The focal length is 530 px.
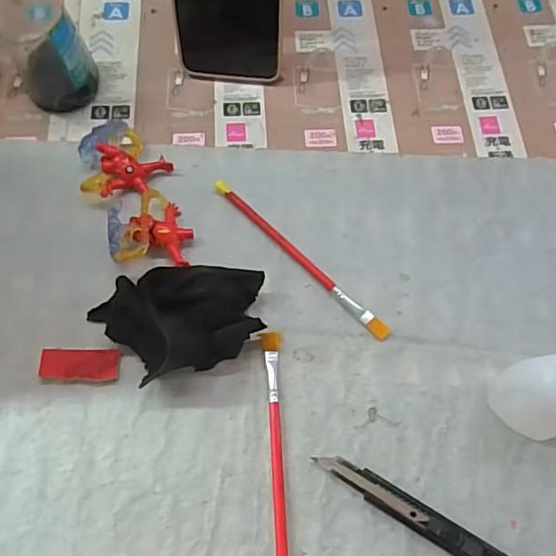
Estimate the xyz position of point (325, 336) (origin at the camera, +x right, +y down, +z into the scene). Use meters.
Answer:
(0.030, 0.037, 0.324)

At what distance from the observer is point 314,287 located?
338 mm

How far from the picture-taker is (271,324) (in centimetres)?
32.7

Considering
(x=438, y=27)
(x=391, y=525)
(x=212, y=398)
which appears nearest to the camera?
(x=391, y=525)

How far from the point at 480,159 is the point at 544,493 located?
9.19 inches

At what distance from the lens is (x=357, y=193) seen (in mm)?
372

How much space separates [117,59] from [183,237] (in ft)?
0.58

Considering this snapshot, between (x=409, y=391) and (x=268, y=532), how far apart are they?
11.4cm

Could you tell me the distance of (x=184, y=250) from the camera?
0.35 meters

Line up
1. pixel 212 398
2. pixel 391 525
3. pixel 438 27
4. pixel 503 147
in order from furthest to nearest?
pixel 438 27, pixel 503 147, pixel 212 398, pixel 391 525

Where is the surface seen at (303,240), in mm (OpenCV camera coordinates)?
(17, -24, 351)

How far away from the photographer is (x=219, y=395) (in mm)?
307

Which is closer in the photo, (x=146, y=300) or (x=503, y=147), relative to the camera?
(x=146, y=300)

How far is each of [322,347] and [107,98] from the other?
0.25 metres

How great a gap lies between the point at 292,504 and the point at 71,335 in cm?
16.6

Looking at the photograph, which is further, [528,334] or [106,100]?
[106,100]

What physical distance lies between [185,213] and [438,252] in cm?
17.2

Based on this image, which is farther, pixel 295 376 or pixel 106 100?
pixel 106 100

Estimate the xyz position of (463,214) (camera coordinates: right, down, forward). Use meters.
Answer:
(0.129, -0.044, 0.364)

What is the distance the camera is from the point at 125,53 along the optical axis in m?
0.43

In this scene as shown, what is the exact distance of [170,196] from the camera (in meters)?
0.37

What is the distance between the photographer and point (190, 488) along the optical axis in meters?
0.28

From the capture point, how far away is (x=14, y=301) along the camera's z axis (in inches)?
13.14
